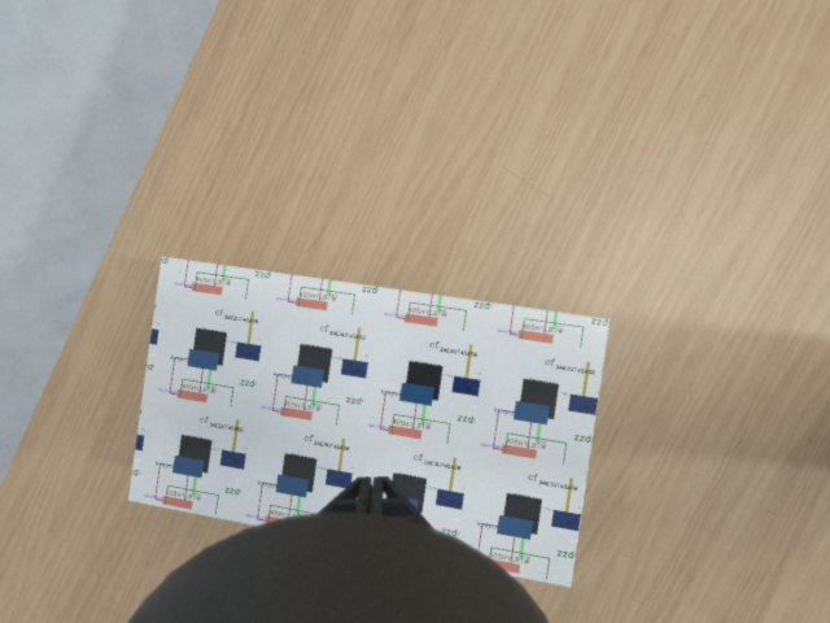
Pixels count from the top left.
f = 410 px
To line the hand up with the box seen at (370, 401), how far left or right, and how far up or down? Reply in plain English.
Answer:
Just 5 mm to the left and 3 mm up.
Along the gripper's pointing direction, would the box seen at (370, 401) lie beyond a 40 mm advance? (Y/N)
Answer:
Y.
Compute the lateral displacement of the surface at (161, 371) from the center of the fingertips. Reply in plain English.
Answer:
About 104 mm to the left, I think.
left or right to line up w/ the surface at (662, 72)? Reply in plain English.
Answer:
My answer: right.
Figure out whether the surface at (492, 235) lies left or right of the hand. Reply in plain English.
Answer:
Right!
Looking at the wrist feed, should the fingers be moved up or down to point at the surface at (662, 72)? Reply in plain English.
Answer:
It's up.
